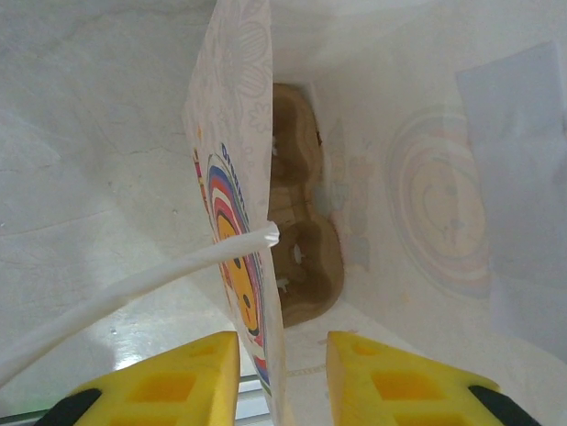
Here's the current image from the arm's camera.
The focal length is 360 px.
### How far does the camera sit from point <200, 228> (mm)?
I'd say 346 mm.

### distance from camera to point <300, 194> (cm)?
Approximately 34 cm.

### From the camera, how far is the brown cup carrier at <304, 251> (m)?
Roughly 0.36 m from the viewpoint.

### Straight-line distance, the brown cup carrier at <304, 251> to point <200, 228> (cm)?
My estimate is 10 cm.

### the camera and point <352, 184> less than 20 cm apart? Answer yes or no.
No

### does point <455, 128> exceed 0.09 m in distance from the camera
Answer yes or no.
Yes

